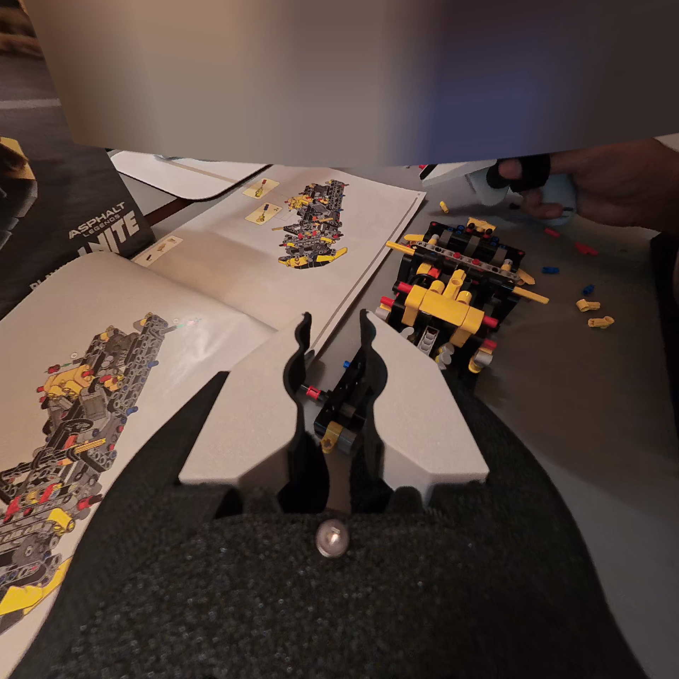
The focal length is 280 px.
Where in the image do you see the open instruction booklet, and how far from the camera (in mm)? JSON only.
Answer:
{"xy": [220, 279], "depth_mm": 240}

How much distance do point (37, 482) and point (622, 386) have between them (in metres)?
0.368

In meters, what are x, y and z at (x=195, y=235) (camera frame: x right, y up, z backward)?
(-0.138, 0.099, -0.273)

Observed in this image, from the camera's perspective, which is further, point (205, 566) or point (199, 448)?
point (199, 448)

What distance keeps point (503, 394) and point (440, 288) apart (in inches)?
3.71

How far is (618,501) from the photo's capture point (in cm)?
16.1

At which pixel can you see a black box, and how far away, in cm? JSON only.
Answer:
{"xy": [73, 205], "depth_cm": 20.5}

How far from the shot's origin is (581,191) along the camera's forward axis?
264 mm

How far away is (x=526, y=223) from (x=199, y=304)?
0.346 meters

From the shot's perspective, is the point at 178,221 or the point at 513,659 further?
the point at 178,221

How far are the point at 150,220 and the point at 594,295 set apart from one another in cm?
43.4

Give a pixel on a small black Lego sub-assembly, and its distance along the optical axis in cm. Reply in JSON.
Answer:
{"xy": [345, 396], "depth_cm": 16.9}

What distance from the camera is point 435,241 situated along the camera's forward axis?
9.94 inches

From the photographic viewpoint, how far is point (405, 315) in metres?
0.174

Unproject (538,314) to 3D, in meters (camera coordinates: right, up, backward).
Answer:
(0.168, 0.021, -0.241)

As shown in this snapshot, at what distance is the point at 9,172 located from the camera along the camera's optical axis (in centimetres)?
17.2

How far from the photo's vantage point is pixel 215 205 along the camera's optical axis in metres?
0.307

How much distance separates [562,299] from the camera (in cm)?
25.4

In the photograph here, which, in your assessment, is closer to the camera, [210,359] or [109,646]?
[109,646]

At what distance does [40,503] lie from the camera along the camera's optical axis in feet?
0.473
